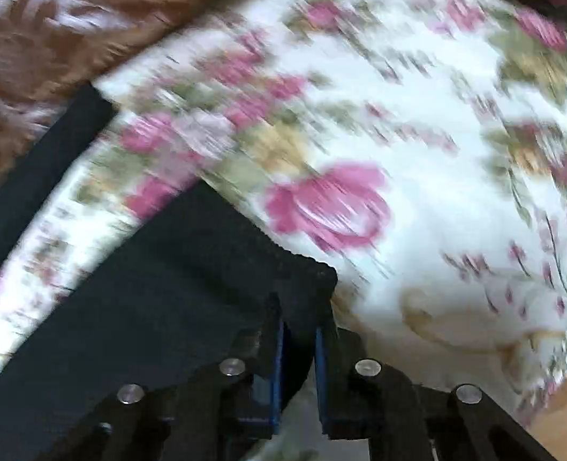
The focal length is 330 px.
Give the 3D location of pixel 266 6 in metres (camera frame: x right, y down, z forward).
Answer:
(-0.022, -0.260, 0.320)

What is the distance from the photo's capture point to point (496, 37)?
187 millimetres

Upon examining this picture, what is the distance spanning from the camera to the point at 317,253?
162 millimetres

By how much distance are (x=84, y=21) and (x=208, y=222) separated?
0.351m

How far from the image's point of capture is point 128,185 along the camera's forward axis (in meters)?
0.252

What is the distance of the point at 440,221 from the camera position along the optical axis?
0.148 meters

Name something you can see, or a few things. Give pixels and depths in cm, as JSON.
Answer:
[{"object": "sheet", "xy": [407, 110], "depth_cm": 18.7}]

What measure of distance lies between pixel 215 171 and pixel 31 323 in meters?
0.211

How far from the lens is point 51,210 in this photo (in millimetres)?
277

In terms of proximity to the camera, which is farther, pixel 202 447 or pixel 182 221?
pixel 182 221

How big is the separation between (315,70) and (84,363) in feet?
0.909

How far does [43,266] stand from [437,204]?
316 mm

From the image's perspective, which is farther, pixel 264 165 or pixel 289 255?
pixel 264 165

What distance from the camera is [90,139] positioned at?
303 millimetres

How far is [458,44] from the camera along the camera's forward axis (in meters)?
0.197

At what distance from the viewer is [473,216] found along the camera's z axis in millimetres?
143

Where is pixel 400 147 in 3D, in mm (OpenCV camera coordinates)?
(67, -47, 176)

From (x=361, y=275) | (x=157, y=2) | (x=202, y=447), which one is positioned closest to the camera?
(x=202, y=447)
